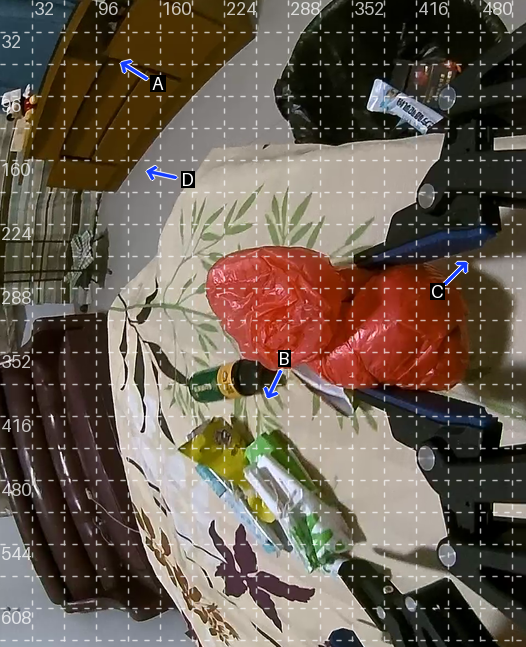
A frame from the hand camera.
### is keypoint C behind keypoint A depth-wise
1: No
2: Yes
1

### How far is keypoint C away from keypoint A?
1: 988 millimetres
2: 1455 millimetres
2

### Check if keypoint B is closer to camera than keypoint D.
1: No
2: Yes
2

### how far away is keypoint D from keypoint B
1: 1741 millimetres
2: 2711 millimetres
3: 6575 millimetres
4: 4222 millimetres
1

